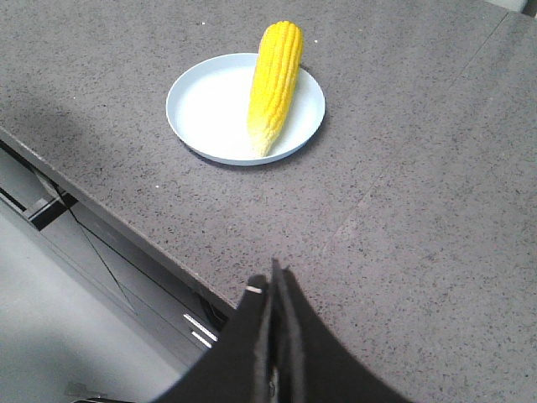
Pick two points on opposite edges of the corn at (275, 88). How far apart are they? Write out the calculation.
True size ≈ 4.6 cm
Endpoints: (252, 84), (293, 92)
Size in the image = √((293 - 252)² + (92 - 84)²) = 42 px
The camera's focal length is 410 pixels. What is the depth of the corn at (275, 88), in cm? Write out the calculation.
Distance from the camera = focal length × true size / size in the image = 410 × 4.6 / 42 = 44.9 cm
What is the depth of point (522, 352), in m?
0.335
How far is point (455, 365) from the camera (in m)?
0.328
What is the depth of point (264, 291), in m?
0.100
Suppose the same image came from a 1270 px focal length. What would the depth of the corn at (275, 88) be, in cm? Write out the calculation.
Distance from the camera = focal length × true size / size in the image = 1270 × 4.6 / 42 = 139.1 cm
